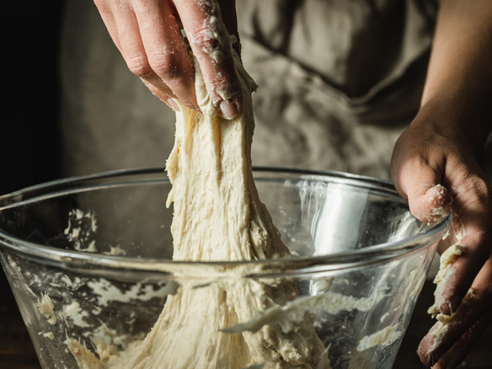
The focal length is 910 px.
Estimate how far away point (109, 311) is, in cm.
53.6
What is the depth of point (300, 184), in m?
0.73
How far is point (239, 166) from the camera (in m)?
0.63
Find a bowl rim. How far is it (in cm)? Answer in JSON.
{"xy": [168, 264], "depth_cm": 48.7}
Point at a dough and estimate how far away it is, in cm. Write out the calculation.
Pixel: (217, 237)
Edges: (217, 366), (235, 57)
Apparent size = sqrt((235 - 217)^2 + (366 - 57)^2) = 310 px
True size ≈ 20.9 cm
Depth = focal length * true size / apparent size = 910 * 20.9 / 310 = 61.4 cm
